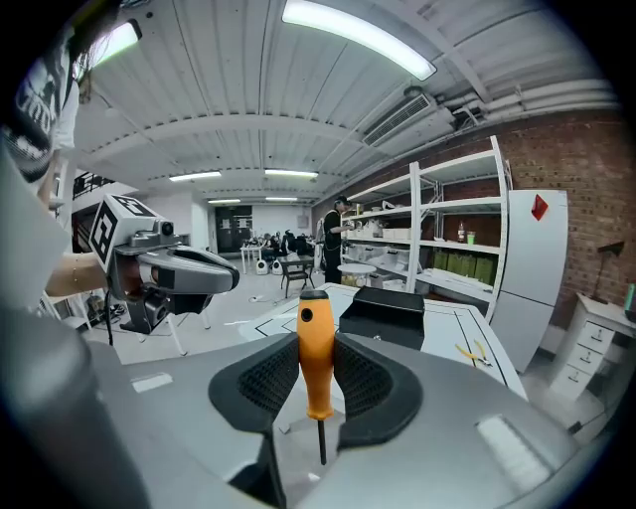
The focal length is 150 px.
- Locate any box and estimate the distance from the camera (metres).
- (385,312), 0.5 m
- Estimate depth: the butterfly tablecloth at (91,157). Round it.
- This image doesn't seem to have a butterfly tablecloth in it.
- Check which of the spot at (437,223) and the spot at (384,294) is farther from the camera.
- the spot at (437,223)
